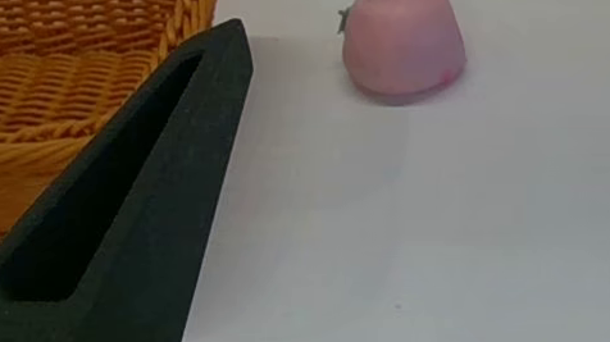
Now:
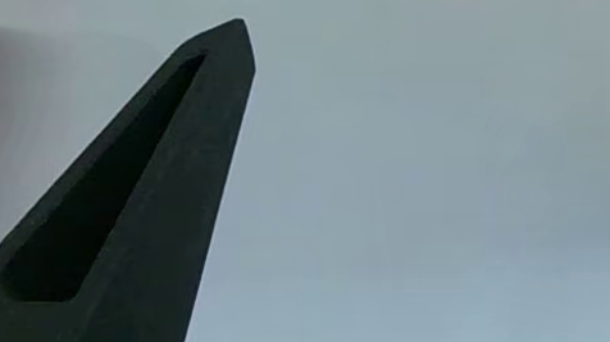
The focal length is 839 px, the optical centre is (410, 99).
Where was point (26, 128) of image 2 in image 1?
[294, 113]
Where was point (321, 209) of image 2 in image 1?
[596, 161]
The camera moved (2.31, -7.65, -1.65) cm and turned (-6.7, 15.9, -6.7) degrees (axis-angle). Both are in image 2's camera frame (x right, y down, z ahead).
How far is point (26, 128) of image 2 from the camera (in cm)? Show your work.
Match in image 1: (294, 113)
Lens distortion: too large to triangulate
Depth ~ 44.9 cm
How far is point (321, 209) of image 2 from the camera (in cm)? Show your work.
Match in image 1: (596, 161)
Lens distortion: small
With the camera's turn undone = (596, 161) rotated by (6.7, -15.9, 6.7) degrees = (358, 69)
Parallax in y = 69 - 209 = -140 px
Pixels from centre = 69 - 99 = -30 px
Depth = (focal length * move down - pixels from centre * move ahead) / parallax = (839 * (-7.65) - (-30) * (-1.65)) / (-140) = (-6418.35 - 49.5) / (-140) = -6467.85 / (-140) = 46.2 cm
